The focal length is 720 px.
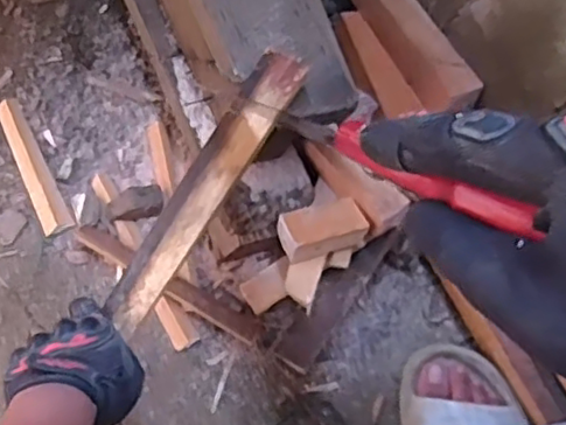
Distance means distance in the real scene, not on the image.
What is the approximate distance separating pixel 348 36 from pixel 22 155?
41.6cm

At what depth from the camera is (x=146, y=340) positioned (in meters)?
0.79

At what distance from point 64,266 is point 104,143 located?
0.16 meters

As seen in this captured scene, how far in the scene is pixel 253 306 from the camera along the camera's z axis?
799 millimetres

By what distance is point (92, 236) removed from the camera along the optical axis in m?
0.80

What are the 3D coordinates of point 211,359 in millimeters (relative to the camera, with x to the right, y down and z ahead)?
(-78, 159, 789)

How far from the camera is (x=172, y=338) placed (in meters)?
0.79

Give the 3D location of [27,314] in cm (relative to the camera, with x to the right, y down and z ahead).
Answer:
(-28.7, 11.5, 79.4)

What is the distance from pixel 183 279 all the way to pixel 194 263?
0.088ft

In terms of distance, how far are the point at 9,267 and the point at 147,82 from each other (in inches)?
10.97

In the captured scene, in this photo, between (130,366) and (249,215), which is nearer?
(130,366)

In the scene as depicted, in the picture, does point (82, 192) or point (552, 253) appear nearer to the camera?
point (552, 253)

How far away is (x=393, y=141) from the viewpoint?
28.9cm

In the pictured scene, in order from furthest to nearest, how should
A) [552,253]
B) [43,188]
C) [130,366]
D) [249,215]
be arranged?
[43,188], [249,215], [130,366], [552,253]

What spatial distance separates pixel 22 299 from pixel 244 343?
0.26 meters

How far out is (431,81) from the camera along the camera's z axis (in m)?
0.80

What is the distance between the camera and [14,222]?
81.8 centimetres

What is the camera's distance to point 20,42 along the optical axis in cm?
88.1

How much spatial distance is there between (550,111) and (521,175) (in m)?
0.50

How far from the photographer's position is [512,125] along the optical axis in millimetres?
251

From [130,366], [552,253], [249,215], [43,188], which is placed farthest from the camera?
[43,188]

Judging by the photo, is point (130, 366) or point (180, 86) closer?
point (130, 366)

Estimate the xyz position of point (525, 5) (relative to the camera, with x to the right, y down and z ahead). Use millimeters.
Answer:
(216, -185, 661)
